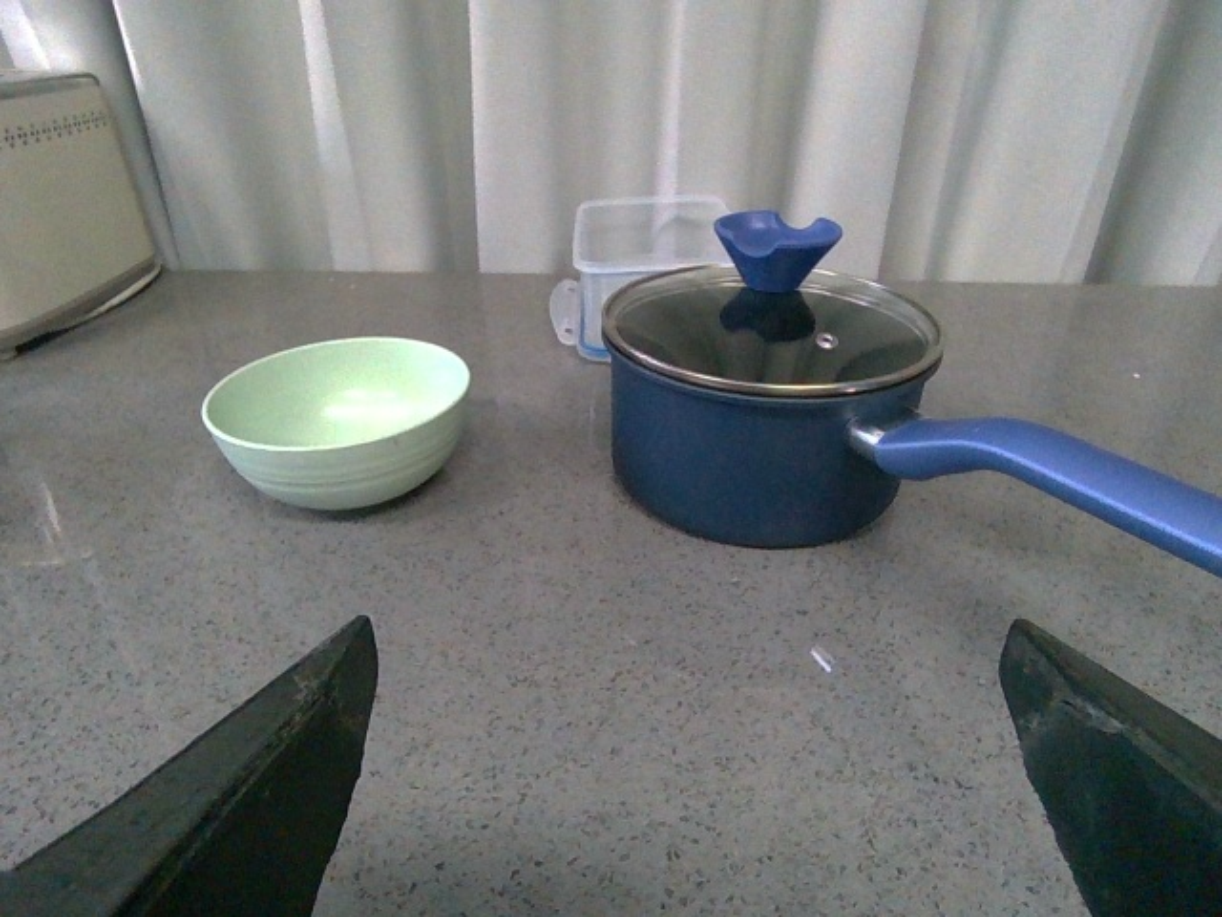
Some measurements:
the green bowl broader than 8.9 centimetres -> yep
Which has the larger distance to the camera, the long blue handle or the green bowl? -> the green bowl
